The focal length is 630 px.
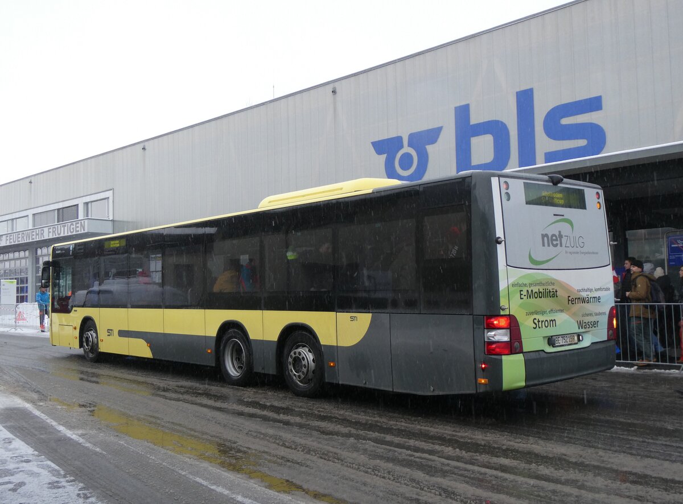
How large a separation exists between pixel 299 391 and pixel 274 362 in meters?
0.70

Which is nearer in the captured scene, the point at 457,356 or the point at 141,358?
the point at 457,356

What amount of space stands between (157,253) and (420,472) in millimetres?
8403

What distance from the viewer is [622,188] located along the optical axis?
1485 centimetres

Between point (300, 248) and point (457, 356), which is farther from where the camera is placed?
point (300, 248)

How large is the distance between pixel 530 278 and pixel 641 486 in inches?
110

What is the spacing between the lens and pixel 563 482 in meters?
5.04

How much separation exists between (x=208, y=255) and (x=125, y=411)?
339 centimetres

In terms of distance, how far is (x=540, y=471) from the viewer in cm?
535

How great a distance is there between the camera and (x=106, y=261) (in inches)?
548

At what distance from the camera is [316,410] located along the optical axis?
8.38m

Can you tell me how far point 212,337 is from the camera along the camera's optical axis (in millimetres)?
10992

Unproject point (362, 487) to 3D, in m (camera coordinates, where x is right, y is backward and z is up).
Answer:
(0.17, -5.01, -1.89)

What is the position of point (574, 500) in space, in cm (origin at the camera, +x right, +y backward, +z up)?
(171, -460, -183)

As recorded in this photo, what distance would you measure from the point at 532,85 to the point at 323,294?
12.5 meters

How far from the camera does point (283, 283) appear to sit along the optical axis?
9.59 meters

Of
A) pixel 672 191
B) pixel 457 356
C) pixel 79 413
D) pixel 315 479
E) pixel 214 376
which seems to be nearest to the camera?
pixel 315 479

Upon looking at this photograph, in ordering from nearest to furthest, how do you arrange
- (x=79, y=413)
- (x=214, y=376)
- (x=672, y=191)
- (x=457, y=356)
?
(x=457, y=356), (x=79, y=413), (x=214, y=376), (x=672, y=191)

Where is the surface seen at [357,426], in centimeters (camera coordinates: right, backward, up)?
(19, -734, -205)

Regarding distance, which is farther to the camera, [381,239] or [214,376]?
[214,376]

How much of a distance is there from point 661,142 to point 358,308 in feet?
38.4

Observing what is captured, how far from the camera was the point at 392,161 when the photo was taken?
2214 centimetres

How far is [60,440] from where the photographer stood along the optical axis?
22.7 feet
